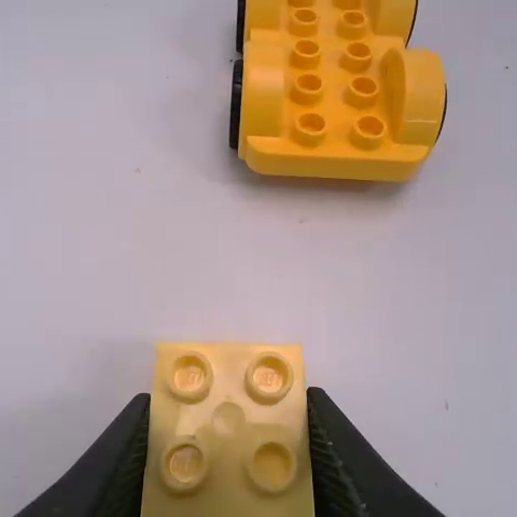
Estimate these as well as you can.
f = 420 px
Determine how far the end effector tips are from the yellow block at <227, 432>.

1.4 centimetres.

